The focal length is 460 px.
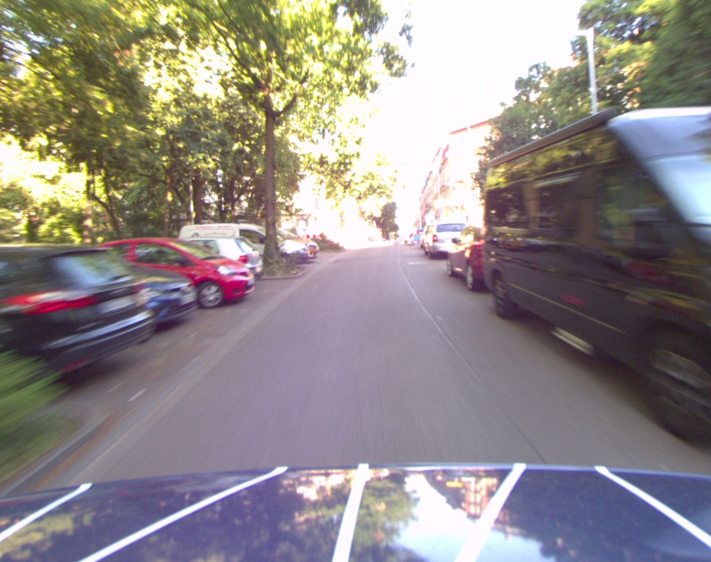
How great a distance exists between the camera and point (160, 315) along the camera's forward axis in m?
7.03

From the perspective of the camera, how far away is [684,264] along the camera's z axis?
298cm

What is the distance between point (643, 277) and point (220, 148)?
77.5 ft

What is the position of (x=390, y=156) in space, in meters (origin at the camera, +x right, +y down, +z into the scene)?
(3.04, -10.63, 38.42)

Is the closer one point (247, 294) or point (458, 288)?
point (247, 294)

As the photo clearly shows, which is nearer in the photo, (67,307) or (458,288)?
(67,307)

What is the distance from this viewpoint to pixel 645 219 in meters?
3.60

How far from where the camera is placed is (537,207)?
5287mm

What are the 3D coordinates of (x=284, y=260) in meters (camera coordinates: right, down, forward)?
(-2.36, -0.72, 15.60)

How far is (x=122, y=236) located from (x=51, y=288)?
73.4ft

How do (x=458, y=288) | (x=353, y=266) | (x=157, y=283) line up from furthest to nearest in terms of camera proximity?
(x=353, y=266), (x=458, y=288), (x=157, y=283)

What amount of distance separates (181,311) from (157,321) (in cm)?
51

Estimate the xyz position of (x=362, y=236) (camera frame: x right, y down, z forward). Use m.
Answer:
(0.67, -4.02, 40.60)

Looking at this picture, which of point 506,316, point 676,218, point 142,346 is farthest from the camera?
point 506,316

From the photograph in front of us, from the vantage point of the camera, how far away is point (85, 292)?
464 centimetres

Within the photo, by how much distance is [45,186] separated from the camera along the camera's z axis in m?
39.8

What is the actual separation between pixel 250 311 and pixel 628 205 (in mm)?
7600

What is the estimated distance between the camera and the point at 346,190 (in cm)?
3923

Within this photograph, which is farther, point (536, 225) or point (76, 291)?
point (536, 225)

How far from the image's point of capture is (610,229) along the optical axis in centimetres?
406

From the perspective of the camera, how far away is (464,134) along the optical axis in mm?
62867

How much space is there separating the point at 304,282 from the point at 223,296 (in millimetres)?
4749

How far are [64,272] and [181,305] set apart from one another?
9.65ft
